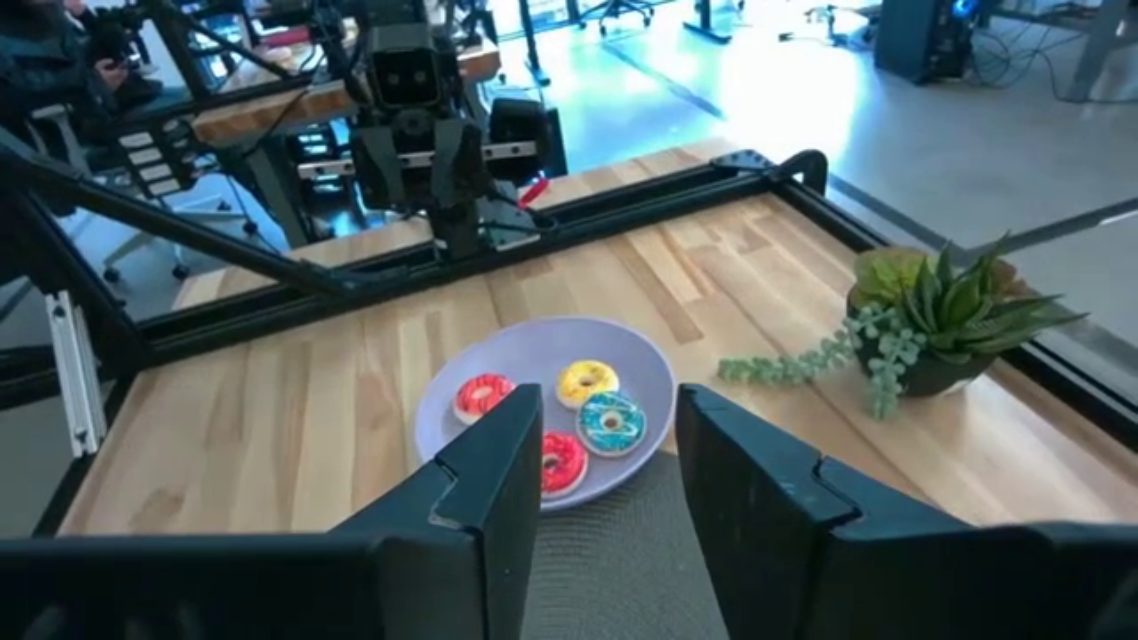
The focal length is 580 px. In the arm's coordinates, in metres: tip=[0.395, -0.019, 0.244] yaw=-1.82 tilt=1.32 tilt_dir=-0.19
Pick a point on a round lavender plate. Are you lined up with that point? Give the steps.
Round lavender plate: pixel (527, 352)
Going straight down, the gripper lands: below the picture
Gap right in the picture ≈ -0.095 m
Gap up in the picture ≈ 0.312 m
Picture right, in the arm's axes = (cos(yaw), sin(yaw)) = (cos(-1.82), sin(-1.82)) = (-0.247, -0.969)
Picture up, in the arm's axes = (-sin(yaw), cos(yaw)) = (0.969, -0.247)
Move = gap right × picture right + gap up × picture up = -0.095 × (-0.247, -0.969) + 0.312 × (0.969, -0.247) = (0.326, 0.015) m
Target = tip + move = (0.395, -0.019) + (0.326, 0.015) = (0.721, -0.004) m
Distance to move = √(0.326² + 0.015²) = 0.326 m
Lined up (within 0.02 m)? 0.326 ≥ 0.02, so no
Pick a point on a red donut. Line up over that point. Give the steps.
Red donut: pixel (562, 450)
Going straight down, the gripper lands: below the picture
Gap right in the picture ≈ -0.061 m
Gap up in the picture ≈ 0.191 m
Picture right, in the arm's axes = (cos(yaw), sin(yaw)) = (cos(-1.82), sin(-1.82)) = (-0.247, -0.969)
Picture up, in the arm's axes = (-sin(yaw), cos(yaw)) = (0.969, -0.247)
Move = gap right × picture right + gap up × picture up = -0.061 × (-0.247, -0.969) + 0.191 × (0.969, -0.247) = (0.200, 0.012) m
Target = tip + move = (0.395, -0.019) + (0.200, 0.012) = (0.595, -0.007) m
Distance to move = √(0.200² + 0.012²) = 0.200 m
Lined up before moving (within 0.02 m)? 0.200 ≥ 0.02, so no
